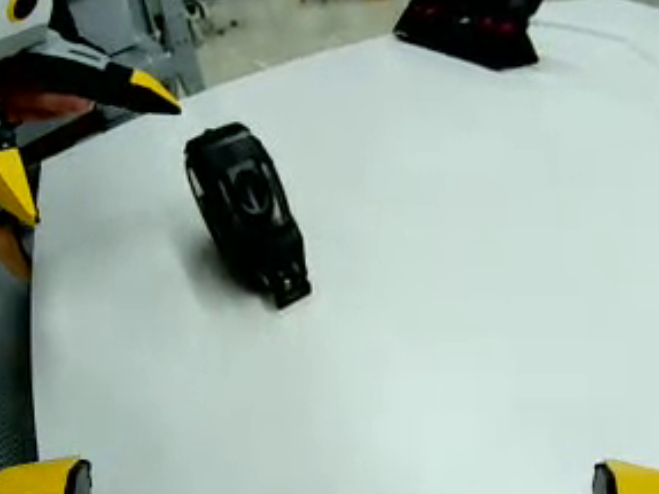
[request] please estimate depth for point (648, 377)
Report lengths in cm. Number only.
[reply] 19.9
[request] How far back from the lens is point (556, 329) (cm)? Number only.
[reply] 23.3
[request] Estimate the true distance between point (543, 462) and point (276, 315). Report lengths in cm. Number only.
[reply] 15.9
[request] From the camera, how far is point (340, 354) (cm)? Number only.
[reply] 24.4
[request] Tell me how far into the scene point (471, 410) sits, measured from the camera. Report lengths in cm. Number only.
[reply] 20.8
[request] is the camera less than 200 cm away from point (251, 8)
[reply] No.
